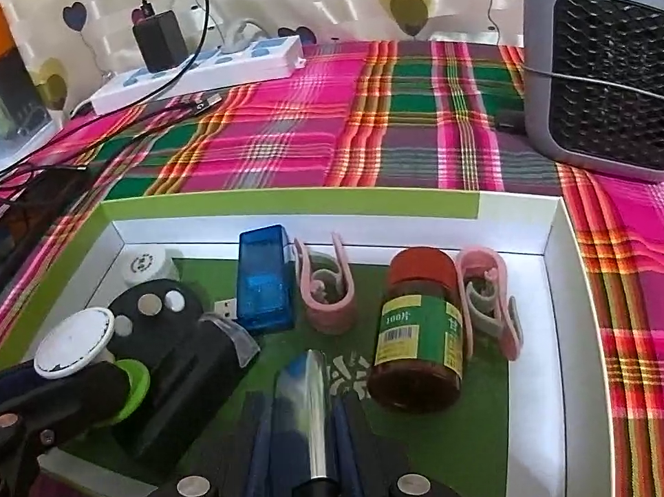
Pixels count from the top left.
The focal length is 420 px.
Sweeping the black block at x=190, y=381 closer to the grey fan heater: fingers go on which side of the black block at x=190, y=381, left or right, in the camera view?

left

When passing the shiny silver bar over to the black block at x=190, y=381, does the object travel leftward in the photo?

yes

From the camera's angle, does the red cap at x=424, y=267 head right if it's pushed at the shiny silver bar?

no

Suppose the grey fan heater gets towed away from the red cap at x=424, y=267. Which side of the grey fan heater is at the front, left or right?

right

